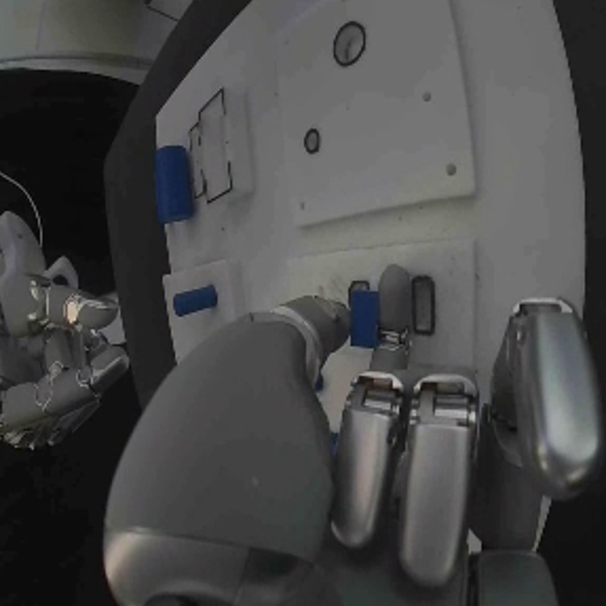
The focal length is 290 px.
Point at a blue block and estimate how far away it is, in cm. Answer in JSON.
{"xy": [174, 176], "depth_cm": 24.0}
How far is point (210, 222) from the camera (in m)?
0.251
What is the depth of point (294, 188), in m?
0.170
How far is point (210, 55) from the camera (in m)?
0.210
